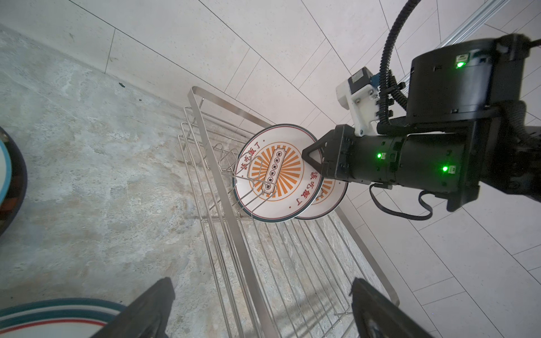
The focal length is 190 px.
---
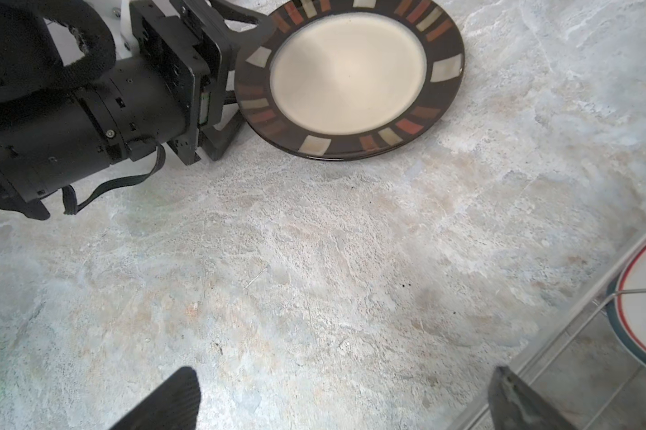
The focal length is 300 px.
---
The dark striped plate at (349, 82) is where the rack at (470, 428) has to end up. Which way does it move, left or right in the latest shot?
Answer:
left
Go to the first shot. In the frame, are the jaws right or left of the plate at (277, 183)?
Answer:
left
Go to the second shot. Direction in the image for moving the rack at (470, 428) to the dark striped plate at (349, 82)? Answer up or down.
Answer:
up
